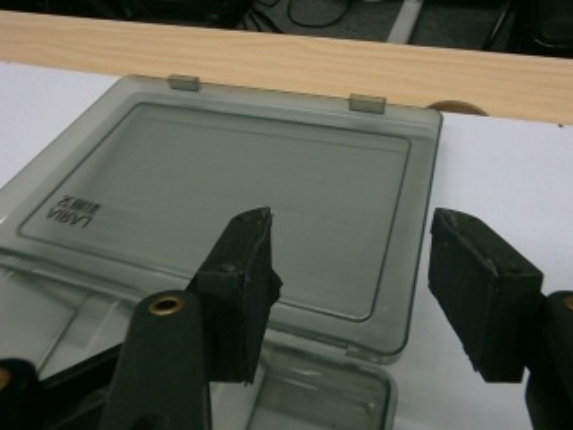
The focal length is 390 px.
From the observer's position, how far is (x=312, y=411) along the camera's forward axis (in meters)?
0.146

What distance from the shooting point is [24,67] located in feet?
1.059

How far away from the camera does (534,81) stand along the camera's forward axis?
0.253m

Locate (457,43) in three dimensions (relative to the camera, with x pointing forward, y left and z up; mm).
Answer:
(1233, -564, 564)

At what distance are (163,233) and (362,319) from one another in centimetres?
10.9

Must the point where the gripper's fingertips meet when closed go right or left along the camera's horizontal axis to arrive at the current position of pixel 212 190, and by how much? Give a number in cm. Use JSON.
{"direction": "left", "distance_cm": 5.9}

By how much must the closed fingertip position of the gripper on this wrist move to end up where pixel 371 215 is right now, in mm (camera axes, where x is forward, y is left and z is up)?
(78, -23, 6)

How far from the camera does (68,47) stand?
0.369m

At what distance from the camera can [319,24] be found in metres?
1.392

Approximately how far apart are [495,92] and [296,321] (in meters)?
0.209

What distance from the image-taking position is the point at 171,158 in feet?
0.781

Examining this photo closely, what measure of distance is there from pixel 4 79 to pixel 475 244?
0.366 metres

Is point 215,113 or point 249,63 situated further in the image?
point 249,63

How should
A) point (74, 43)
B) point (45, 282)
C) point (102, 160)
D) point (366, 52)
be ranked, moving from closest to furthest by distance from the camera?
point (45, 282), point (102, 160), point (366, 52), point (74, 43)

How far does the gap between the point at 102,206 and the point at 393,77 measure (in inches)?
8.26

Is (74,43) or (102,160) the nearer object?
(102,160)

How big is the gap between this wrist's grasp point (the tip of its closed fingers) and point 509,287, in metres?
0.050

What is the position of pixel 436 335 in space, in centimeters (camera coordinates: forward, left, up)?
(15.4, -6.1, -4.9)

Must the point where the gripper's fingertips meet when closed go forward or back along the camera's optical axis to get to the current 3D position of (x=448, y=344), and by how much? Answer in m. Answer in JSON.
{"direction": "forward", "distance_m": 0.040}

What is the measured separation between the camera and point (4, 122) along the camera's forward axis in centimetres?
28.5

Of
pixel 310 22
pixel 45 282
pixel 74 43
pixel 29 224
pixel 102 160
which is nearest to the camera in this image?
pixel 45 282

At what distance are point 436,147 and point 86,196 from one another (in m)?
0.197

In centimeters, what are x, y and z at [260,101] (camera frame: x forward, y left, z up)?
(25.4, 1.6, 7.3)

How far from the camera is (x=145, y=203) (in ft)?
0.720

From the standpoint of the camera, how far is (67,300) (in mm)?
180

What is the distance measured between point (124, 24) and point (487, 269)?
1.352 feet

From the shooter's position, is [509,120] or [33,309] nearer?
[33,309]
